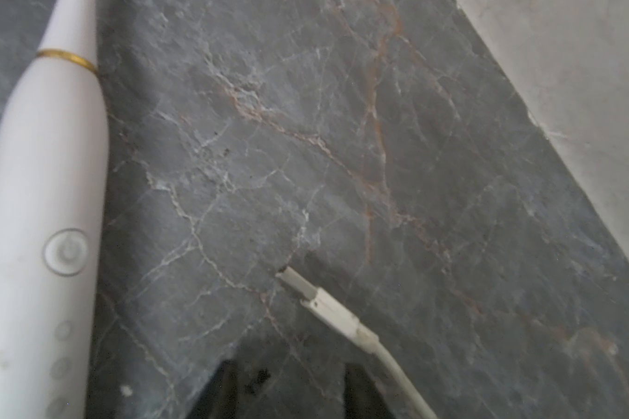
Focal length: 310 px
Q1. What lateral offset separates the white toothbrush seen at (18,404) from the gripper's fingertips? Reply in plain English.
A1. Laterally, the white toothbrush lies away from the gripper tips by 5.9 cm to the left.

